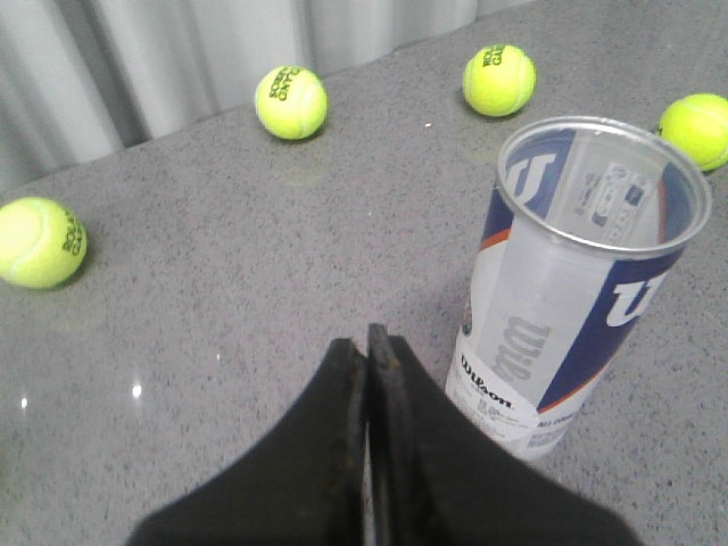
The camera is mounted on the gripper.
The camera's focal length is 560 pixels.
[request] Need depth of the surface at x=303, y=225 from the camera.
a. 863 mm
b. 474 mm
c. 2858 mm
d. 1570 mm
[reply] b
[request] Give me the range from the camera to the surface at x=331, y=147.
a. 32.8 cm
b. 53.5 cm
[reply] b
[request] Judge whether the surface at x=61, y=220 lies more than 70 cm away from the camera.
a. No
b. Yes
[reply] a
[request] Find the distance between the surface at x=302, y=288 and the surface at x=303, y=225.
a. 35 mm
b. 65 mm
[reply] b
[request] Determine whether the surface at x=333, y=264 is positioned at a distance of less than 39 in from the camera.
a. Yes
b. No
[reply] a
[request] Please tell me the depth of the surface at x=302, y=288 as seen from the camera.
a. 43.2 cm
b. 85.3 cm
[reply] a
